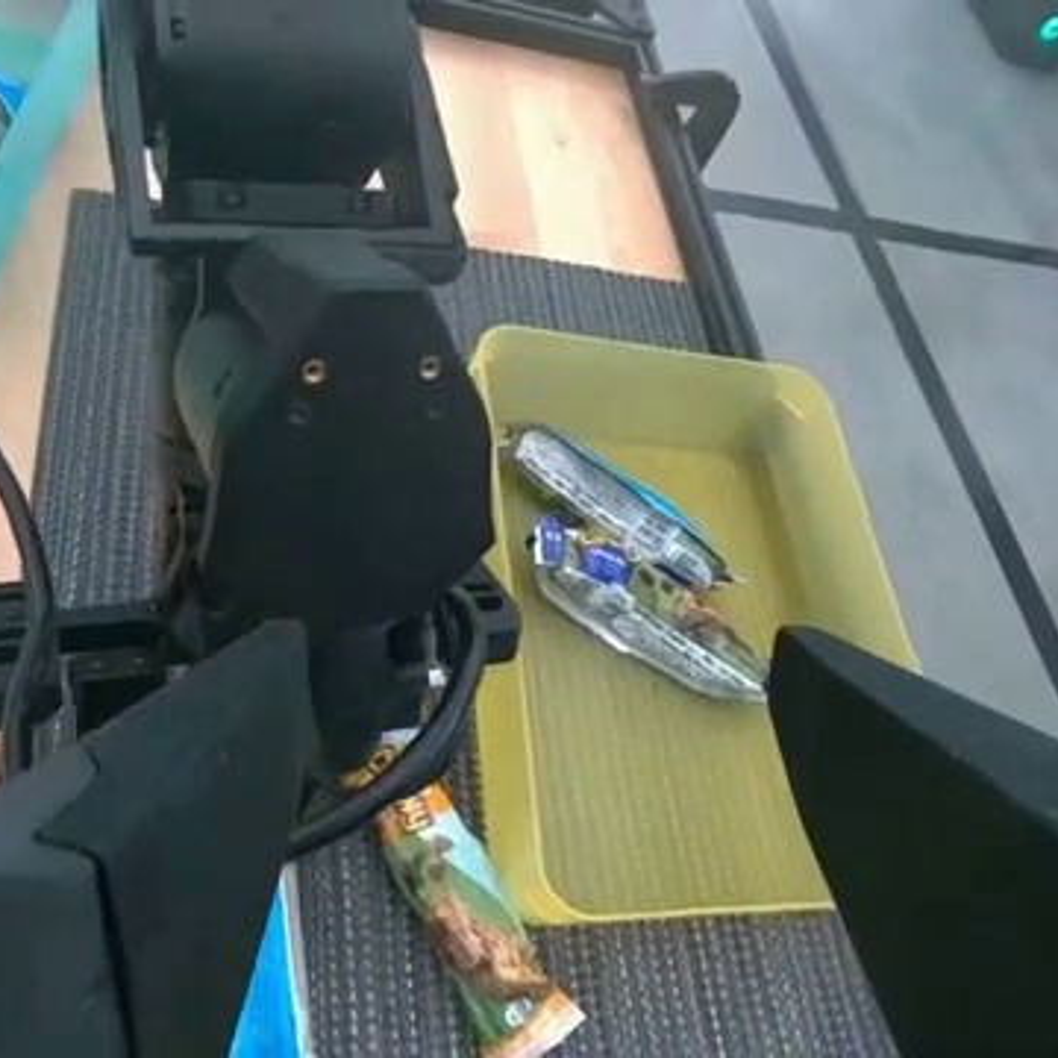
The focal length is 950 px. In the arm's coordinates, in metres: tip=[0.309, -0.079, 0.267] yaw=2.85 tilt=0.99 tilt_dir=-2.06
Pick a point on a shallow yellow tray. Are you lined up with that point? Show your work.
Shallow yellow tray: at (645, 827)
Going straight down, the gripper lands at: (250, 1007)
Error right in the picture ≈ 0.156 m
Error up in the picture ≈ 0.075 m
Picture right, in the arm's axes = (cos(yaw), sin(yaw)) = (cos(2.85), sin(2.85)) = (-0.958, 0.287)
Picture up, in the arm's axes = (-sin(yaw), cos(yaw)) = (-0.287, -0.958)
Move = error right × picture right + error up × picture up = 0.156 × (-0.958, 0.287) + 0.075 × (-0.287, -0.958) = (-0.171, -0.027) m
Goal = tip + move = (0.309, -0.079) + (-0.171, -0.027) = (0.138, -0.106) m
Length of the move = √((-0.171)² + (-0.027)²) = 0.173 m
Lined up (within 0.02 m)? 0.173 ≥ 0.02, so no
